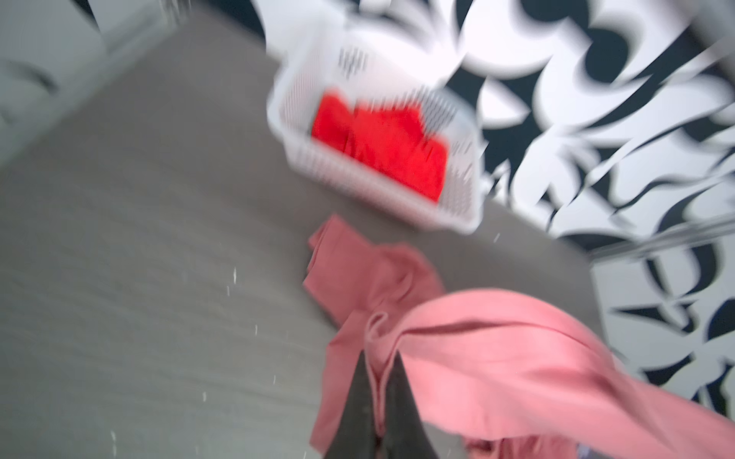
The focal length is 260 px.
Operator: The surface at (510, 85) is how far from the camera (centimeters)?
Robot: The surface at (510, 85) sits about 48.0 cm away.
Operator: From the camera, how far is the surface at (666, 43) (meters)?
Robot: I'd say 0.382 m.
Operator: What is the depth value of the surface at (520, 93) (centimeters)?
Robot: Looks like 48.7 cm.
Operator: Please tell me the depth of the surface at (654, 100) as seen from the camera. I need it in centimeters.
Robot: 44.5 cm.
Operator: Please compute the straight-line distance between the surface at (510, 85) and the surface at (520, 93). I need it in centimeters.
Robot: 2.5 cm
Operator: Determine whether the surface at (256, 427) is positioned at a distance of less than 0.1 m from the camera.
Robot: No
